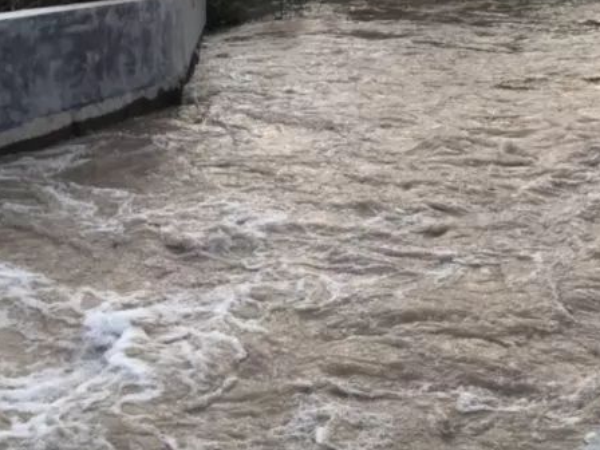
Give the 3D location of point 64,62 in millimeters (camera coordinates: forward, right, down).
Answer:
(7750, -1659, -1149)

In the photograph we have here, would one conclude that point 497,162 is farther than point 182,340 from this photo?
Yes

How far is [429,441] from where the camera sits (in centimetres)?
389

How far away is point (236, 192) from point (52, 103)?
5.81 feet

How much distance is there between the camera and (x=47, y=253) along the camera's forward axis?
18.9ft

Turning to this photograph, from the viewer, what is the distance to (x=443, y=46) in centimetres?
1212

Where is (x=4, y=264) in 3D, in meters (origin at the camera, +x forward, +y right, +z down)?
(5.59, -1.51, 0.20)

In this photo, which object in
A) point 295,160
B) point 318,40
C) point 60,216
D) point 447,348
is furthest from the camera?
point 318,40

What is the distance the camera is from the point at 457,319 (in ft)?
16.1

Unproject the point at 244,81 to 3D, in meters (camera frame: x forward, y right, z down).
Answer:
(10.38, -0.52, -1.34)

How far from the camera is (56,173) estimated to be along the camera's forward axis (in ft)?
23.4

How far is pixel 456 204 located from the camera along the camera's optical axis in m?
6.51

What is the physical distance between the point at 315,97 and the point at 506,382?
18.1 ft

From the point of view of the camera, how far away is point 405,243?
5.87 metres

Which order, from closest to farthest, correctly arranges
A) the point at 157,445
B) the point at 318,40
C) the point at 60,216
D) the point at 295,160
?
the point at 157,445
the point at 60,216
the point at 295,160
the point at 318,40

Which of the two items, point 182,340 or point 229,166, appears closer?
point 182,340

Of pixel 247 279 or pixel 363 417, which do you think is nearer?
pixel 363 417

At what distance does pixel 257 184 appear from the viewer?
694cm

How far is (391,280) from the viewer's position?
17.5ft

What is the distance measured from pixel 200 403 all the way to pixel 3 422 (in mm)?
727

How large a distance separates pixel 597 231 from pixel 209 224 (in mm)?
2068

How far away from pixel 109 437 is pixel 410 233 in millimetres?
2541

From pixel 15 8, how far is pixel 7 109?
4.14ft
